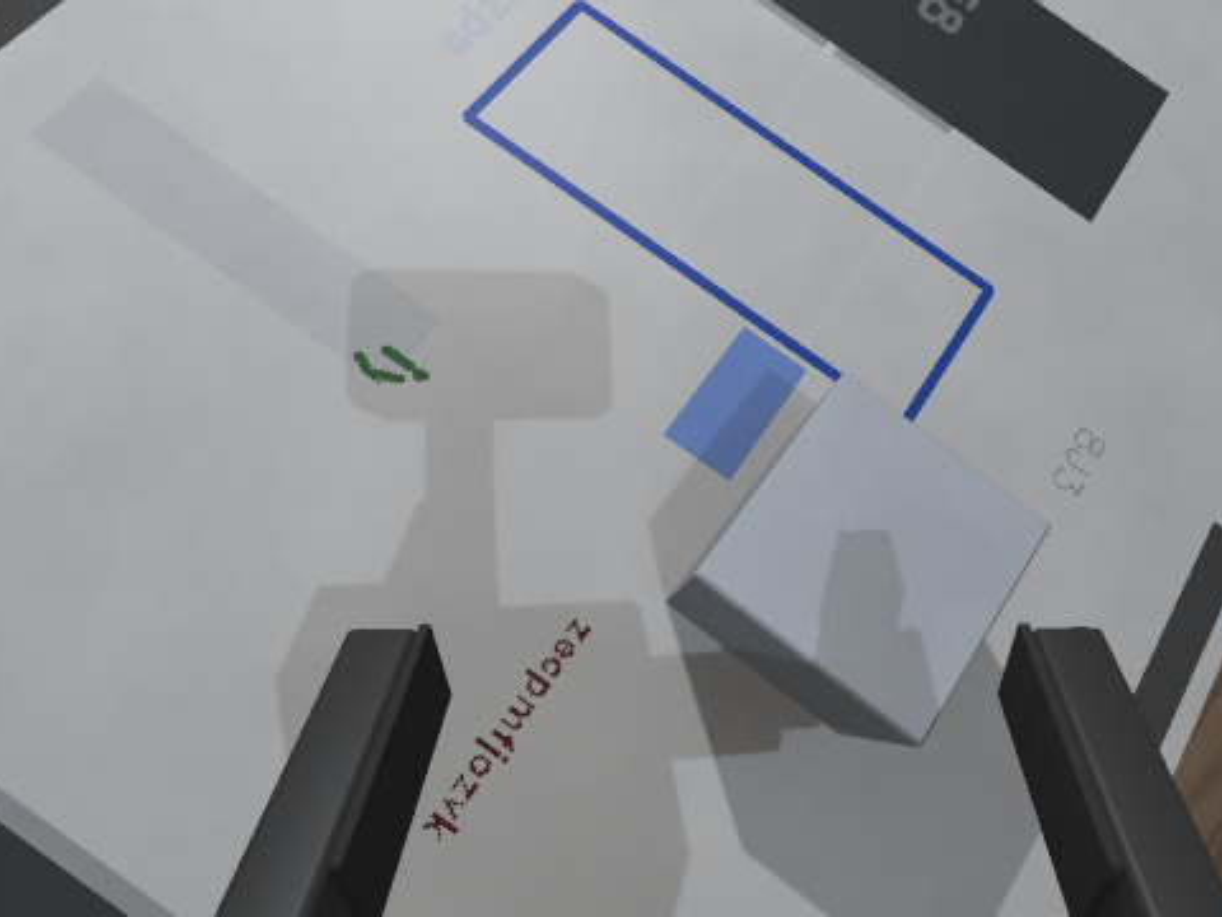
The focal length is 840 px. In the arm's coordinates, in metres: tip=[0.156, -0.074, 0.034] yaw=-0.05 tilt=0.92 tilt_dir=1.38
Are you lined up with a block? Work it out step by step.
Block: pixel (861, 569)
Where the gripper would land, going straight down: (653, 673)
Error right in the image ≈ 0.033 m
Error up in the image ≈ 0.017 m
Image right, in the arm's axes = (cos(yaw), sin(yaw)) = (cos(-0.05), sin(-0.05)) = (0.999, -0.050)
Image up, in the arm's axes = (-sin(yaw), cos(yaw)) = (0.050, 0.999)
Move = error right × image right + error up × image up = 0.033 × (0.999, -0.050) + 0.017 × (0.050, 0.999) = (0.034, 0.015) m
Goal = tip + move = (0.156, -0.074) + (0.034, 0.015) = (0.190, -0.059) m
Distance to move = √(0.034² + 0.015²) = 0.037 m
Lined up (within 0.02 m)? 0.037 ≥ 0.02, so no
